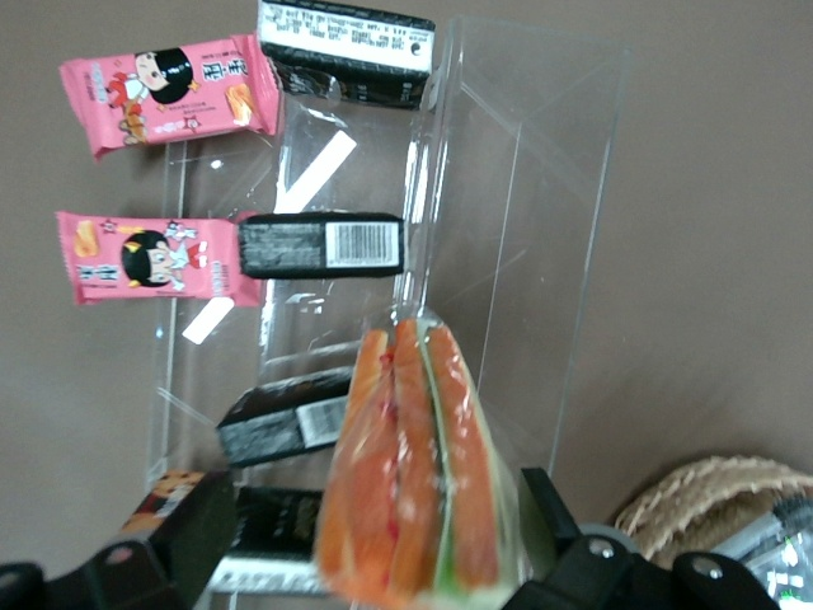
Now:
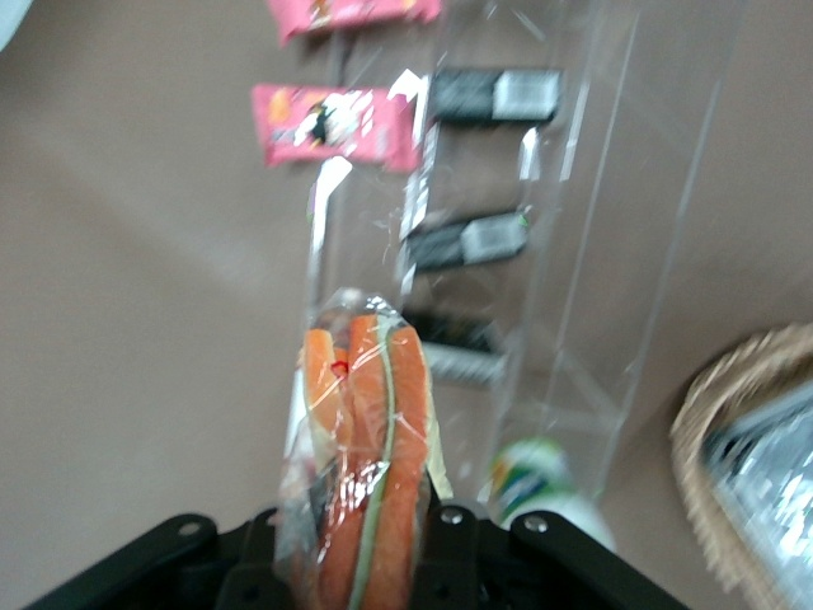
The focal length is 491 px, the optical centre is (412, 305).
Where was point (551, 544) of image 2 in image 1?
on the gripper
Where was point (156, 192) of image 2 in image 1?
out of view
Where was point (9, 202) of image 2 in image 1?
out of view
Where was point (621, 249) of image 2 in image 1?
[524, 377]
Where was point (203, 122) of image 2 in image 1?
[17, 244]
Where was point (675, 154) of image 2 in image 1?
[574, 271]
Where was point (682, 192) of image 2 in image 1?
[586, 312]
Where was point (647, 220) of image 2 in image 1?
[550, 344]
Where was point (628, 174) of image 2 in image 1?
[525, 294]
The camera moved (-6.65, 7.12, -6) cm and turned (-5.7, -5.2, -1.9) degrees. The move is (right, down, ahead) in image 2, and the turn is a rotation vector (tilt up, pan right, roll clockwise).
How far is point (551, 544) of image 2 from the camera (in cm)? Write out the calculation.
In image 1: it moves with the camera, so can't triangulate
Estimated depth: about 9.7 cm
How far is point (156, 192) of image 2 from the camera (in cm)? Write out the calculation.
In image 1: out of view, so can't triangulate
Estimated depth: about 44.0 cm
